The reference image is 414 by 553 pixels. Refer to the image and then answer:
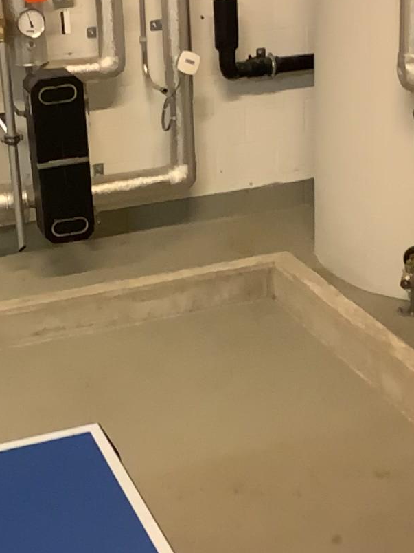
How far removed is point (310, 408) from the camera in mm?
3072

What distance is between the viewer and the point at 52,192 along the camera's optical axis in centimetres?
377

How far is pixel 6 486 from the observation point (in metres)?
1.40

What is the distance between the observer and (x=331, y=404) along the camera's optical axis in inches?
122

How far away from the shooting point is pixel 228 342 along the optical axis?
3450mm

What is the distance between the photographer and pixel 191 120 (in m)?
4.32

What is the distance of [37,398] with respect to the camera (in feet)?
10.4

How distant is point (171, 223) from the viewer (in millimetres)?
4281

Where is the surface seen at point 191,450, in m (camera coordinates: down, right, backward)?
(0.45, -0.04, -2.89)

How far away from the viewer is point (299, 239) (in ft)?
13.8
